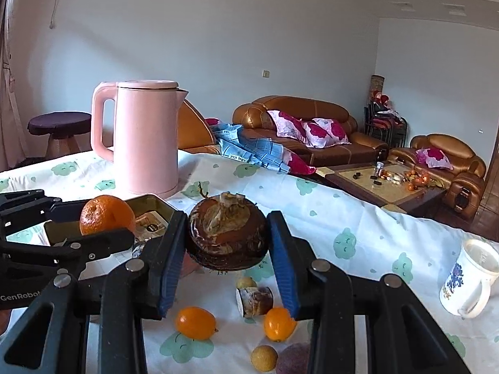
- the brown taro root @ (227, 228) or the pink kettle nearer camera: The brown taro root
- farther item, the dark stool vs the small yellow fruit @ (263, 355): The dark stool
- the brown taro root @ (227, 228) grip opening: 3.5 cm
